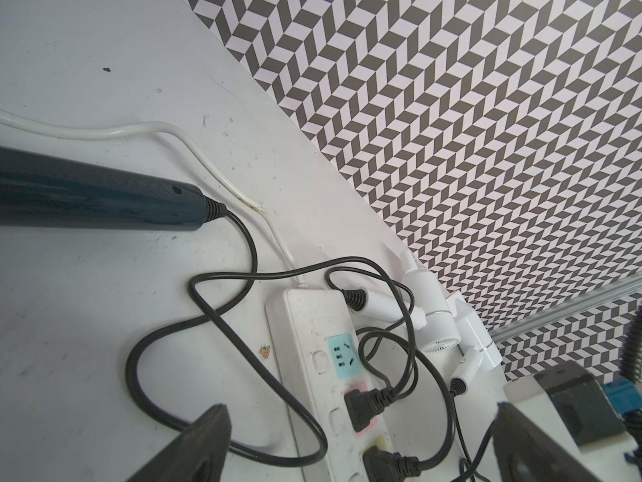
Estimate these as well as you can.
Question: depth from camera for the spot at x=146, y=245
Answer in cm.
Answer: 20.0 cm

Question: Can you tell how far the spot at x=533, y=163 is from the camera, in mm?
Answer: 507 mm

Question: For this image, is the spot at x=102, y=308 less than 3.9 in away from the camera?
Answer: no

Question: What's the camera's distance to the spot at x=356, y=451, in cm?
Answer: 19.9 cm

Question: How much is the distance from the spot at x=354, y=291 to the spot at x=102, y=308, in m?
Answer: 0.231 m

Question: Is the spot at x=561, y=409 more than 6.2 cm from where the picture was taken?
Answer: yes

